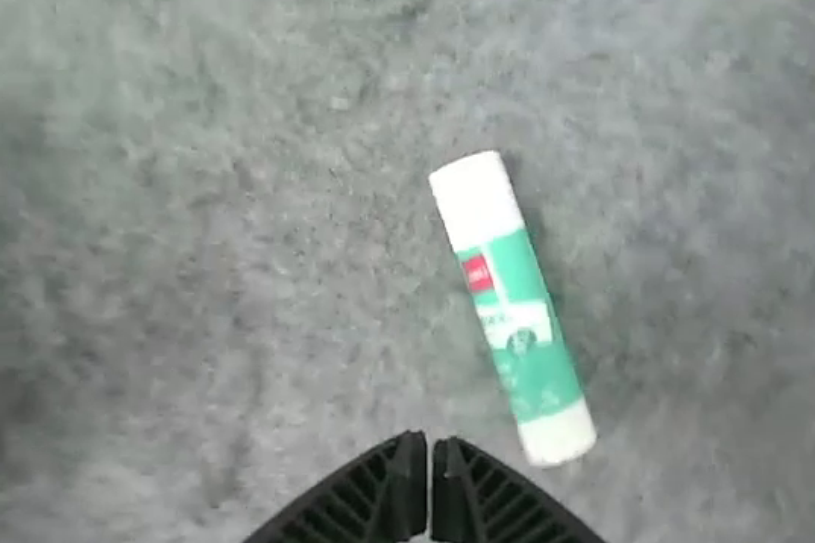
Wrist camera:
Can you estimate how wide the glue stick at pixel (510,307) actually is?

About 0.019 m, judging by the image.

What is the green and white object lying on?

A mottled grey surface

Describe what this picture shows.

A green and white glue stick lies on a mottled grey surface, with the tips of a black gripper visible at the bottom.

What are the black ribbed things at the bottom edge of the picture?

They are the fingers of the gripper.

